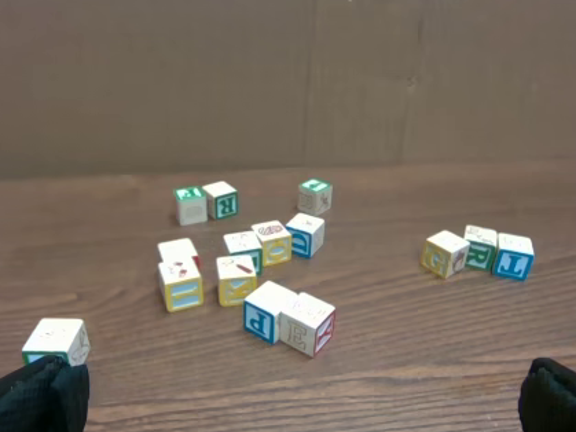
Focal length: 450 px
How far from the camera would you say pixel 250,172 is? Reply in plain English. Answer: The distance from the camera to pixel 250,172 is 63 centimeters.
How far from the camera would you say pixel 567,180 is? Reply in plain English. Answer: The distance from the camera to pixel 567,180 is 64 centimeters.
How far from the camera would you say pixel 107,63 is? Reply in plain English. Answer: The distance from the camera to pixel 107,63 is 55 centimeters.
How far from the camera would you say pixel 150,8 is? Reply in plain English. Answer: The distance from the camera to pixel 150,8 is 53 centimeters.
How far from the camera would you say pixel 545,348 is? Reply in plain English. Answer: The distance from the camera to pixel 545,348 is 34 centimeters.
How far from the camera would you say pixel 165,403 is? Reply in plain English. Answer: The distance from the camera to pixel 165,403 is 29 centimeters.
How far away does pixel 134,68 sit from the point where this was shot? Reply in plain English. Answer: In camera coordinates, pixel 134,68 has a depth of 55 centimeters.
In three-dimensional space, how far apart are pixel 567,180 and pixel 250,172? Reply in plain English. Answer: As the crow flies, pixel 567,180 to pixel 250,172 is 45 centimeters.
